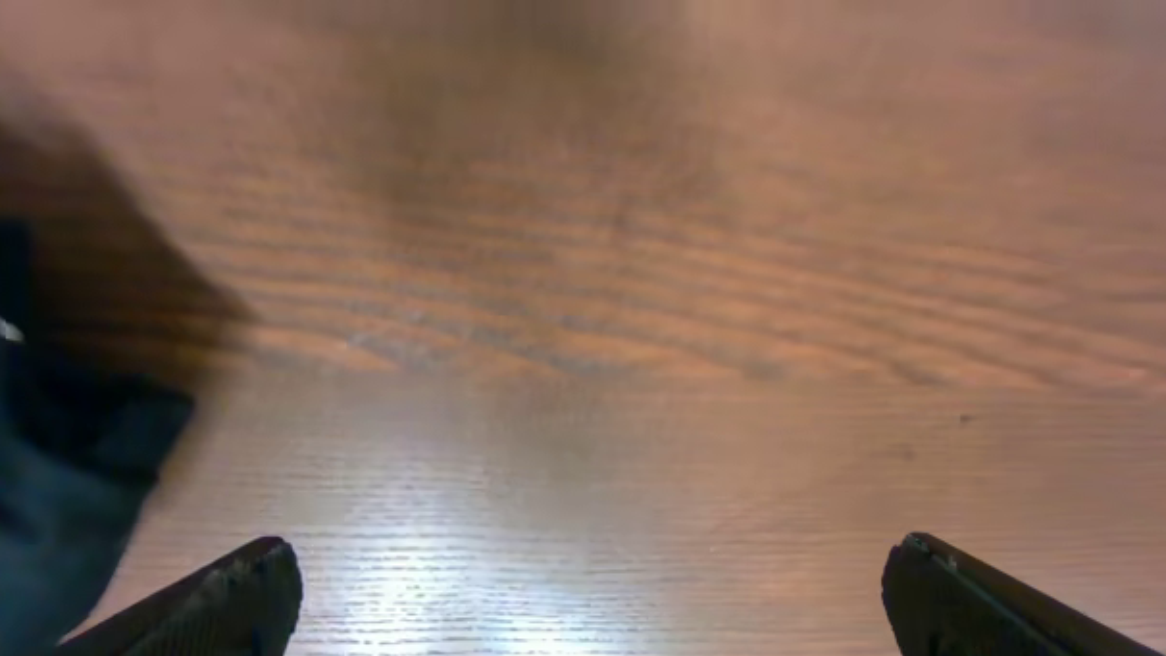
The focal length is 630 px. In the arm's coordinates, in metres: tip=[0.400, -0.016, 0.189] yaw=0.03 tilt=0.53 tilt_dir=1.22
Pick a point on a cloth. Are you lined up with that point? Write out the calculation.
Cloth: at (79, 426)
Where the gripper would land: (504, 433)
Gap right in the picture: about -0.132 m
Gap up in the picture: about 0.011 m
Picture right, in the arm's axes = (cos(yaw), sin(yaw)) = (cos(0.03), sin(0.03)) = (1.000, 0.030)
Picture up, in the arm's axes = (-sin(yaw), cos(yaw)) = (-0.030, 1.000)
Move = gap right * picture right + gap up * picture up = -0.132 * (1.000, 0.030) + 0.011 * (-0.030, 1.000) = (-0.132, 0.007) m
Goal = tip + move = (0.400, -0.016) + (-0.132, 0.007) = (0.268, -0.009) m
Length of the move = sqrt((-0.132)^2 + 0.007^2) = 0.132 m
Lined up (within 0.02 m)? 0.132 >= 0.02, so no
